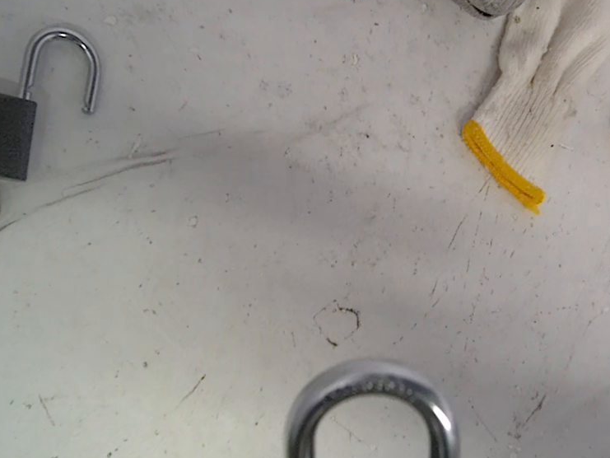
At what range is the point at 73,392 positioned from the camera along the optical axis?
23.3 cm

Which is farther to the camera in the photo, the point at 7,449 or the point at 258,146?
the point at 258,146

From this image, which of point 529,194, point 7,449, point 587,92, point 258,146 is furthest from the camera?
point 587,92

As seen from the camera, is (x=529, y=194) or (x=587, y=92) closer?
(x=529, y=194)

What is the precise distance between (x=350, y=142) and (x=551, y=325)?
0.171 m

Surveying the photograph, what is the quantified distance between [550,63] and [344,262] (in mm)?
168

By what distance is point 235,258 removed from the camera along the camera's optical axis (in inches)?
10.14

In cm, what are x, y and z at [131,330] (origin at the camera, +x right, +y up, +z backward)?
(-7.0, -3.9, -24.1)

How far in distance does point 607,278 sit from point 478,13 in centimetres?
18.6

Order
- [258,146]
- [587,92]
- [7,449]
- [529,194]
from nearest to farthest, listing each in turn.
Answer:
[7,449] → [258,146] → [529,194] → [587,92]

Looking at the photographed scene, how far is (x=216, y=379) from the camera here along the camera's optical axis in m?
0.253

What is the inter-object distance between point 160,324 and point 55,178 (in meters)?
0.068

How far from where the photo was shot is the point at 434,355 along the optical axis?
29.7 centimetres

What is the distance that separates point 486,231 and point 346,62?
120 mm

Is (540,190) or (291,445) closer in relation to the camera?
(291,445)

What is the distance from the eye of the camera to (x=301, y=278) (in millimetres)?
269

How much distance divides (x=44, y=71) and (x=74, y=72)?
0.010 meters

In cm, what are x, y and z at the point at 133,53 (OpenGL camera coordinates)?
(-7.0, 6.9, -24.4)

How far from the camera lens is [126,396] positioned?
0.787 ft

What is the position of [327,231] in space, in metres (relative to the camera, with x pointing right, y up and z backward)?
(0.012, -0.001, -0.275)

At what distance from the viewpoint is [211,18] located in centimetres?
25.6

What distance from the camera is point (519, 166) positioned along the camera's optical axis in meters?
0.311

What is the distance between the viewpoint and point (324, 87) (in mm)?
276
